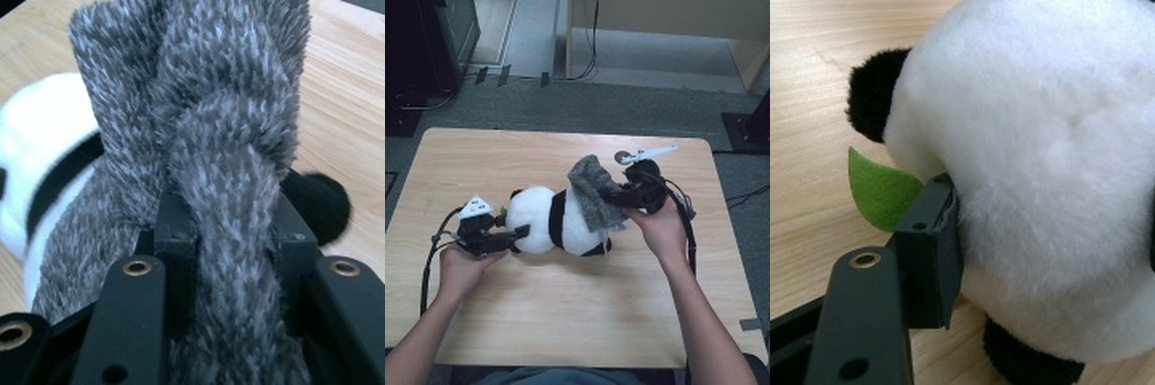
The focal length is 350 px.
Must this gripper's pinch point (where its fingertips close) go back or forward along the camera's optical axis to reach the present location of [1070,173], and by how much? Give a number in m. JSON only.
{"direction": "back", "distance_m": 0.035}

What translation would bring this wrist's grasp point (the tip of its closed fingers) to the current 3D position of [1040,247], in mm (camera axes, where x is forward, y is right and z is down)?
(-33, -11, 10)

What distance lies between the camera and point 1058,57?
0.08m

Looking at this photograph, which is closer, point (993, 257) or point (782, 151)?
point (993, 257)

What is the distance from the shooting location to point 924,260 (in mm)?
69

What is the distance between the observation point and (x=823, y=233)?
16.3 cm

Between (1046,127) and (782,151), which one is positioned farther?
(782,151)

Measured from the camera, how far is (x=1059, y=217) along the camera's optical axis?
0.240ft

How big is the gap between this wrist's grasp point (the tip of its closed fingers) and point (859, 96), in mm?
68

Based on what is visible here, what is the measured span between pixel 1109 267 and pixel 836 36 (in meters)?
0.25

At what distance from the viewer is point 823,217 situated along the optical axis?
16.8cm

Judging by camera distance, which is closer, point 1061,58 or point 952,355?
point 1061,58

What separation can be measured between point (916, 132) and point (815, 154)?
117 millimetres

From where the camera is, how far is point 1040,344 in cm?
8.7

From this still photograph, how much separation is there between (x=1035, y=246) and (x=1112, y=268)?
0.02 meters

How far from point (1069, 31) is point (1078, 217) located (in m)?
0.05

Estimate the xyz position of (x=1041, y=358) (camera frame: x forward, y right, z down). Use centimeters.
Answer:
(9.9, 2.3, 4.8)

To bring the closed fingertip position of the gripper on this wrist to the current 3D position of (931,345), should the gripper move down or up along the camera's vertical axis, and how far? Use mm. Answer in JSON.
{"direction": "down", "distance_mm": 57}

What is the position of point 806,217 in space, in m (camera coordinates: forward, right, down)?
(0.167, -0.068, 0.011)

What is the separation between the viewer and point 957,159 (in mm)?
83

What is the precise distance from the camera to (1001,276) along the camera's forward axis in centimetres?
8.1

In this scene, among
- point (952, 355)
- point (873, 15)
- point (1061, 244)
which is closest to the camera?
point (1061, 244)

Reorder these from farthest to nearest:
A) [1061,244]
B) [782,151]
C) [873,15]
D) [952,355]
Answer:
1. [873,15]
2. [782,151]
3. [952,355]
4. [1061,244]

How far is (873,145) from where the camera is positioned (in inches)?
7.88

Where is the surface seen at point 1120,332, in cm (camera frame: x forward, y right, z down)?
(8.3, 4.0, 3.6)

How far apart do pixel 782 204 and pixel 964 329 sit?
99 mm

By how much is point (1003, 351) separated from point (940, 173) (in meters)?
0.06
